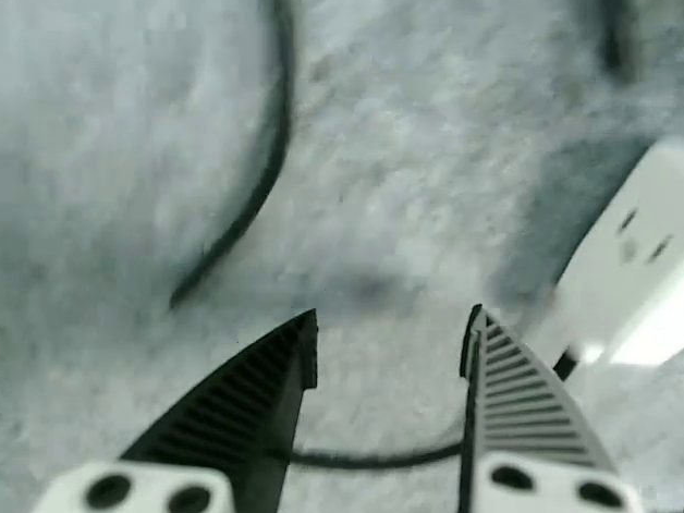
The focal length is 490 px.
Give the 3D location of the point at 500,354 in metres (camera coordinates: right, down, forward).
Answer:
(0.033, 0.021, 0.104)

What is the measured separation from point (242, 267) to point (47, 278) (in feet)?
0.157

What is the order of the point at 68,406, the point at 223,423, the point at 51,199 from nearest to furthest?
1. the point at 223,423
2. the point at 51,199
3. the point at 68,406

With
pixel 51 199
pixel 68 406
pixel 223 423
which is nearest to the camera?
pixel 223 423

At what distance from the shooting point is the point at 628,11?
0.096 metres

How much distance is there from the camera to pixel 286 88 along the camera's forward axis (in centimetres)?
10.1

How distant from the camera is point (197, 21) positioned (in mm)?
94

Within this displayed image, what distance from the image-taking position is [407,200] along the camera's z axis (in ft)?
0.374

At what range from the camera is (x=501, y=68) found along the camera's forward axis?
100mm

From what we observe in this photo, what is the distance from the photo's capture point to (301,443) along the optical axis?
6.22 inches

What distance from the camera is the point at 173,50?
0.315ft

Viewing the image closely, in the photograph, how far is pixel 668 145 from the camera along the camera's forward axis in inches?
4.37

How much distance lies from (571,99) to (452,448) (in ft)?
0.392

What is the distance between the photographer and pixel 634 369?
15.4 centimetres

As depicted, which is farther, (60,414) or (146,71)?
(60,414)

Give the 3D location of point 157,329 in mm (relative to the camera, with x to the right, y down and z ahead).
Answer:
(-49, 19, 131)

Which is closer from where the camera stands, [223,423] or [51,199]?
[223,423]

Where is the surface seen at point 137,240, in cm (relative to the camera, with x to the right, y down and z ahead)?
(-4.9, -0.4, 11.7)

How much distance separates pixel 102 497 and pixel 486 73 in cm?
10.1

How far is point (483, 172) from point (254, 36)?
0.057 m

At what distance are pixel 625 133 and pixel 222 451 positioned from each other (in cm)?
10.6

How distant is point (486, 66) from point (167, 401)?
12.3cm

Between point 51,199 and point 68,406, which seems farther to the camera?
point 68,406
